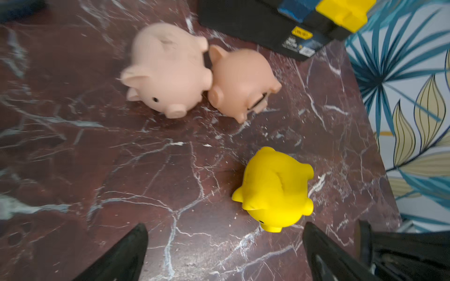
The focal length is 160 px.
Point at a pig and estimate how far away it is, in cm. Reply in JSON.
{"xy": [167, 77], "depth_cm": 19.1}
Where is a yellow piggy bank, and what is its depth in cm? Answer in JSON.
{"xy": [272, 192], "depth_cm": 22.1}
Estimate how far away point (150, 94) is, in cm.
19.8
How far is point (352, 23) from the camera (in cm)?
33.9
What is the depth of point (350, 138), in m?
0.498
